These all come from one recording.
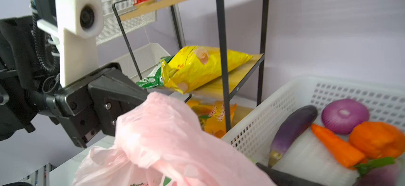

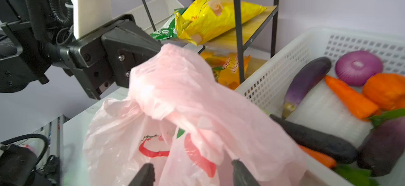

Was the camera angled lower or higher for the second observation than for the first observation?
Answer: lower
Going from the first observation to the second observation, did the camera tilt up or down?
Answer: down
